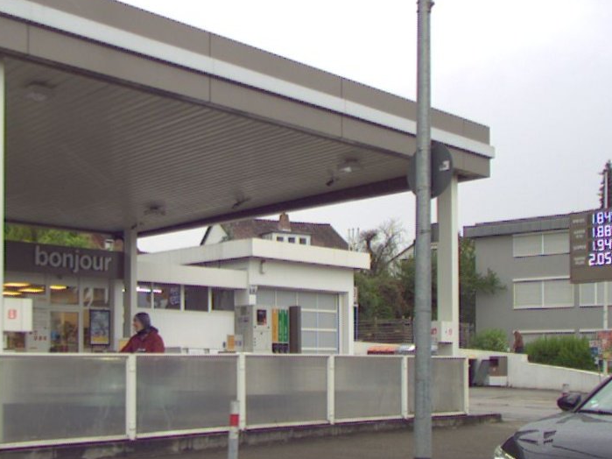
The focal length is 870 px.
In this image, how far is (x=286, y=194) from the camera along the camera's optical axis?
19.2 meters

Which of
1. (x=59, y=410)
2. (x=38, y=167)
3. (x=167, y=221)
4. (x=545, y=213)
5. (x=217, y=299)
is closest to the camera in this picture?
(x=59, y=410)

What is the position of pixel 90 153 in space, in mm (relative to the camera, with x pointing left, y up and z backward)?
(3743, 1288, -14950)

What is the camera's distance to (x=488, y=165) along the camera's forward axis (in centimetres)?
1655

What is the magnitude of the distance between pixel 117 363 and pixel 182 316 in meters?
14.4

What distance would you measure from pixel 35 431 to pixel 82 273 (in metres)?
12.8

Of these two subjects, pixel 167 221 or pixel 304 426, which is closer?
pixel 304 426

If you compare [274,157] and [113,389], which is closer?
[113,389]

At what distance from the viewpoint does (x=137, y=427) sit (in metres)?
10.1

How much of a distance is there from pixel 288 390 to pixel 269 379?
0.39 m

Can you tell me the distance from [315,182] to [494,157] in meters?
3.51

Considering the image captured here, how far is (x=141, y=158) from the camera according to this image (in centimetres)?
1543

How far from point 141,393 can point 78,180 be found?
7747 mm

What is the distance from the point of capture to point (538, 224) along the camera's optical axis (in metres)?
57.5

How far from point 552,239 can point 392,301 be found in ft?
35.3

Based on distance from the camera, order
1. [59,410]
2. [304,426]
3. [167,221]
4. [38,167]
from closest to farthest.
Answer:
[59,410] → [304,426] → [38,167] → [167,221]

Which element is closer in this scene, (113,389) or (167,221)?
(113,389)

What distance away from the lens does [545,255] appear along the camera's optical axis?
57400mm

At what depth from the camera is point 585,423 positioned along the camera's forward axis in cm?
622

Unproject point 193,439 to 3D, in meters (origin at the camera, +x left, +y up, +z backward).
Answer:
(1.40, -2.54, -10.73)

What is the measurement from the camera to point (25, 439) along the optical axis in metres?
8.97

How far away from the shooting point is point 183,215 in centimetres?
2124

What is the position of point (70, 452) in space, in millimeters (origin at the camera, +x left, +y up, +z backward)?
(2621, -2384, -9288)
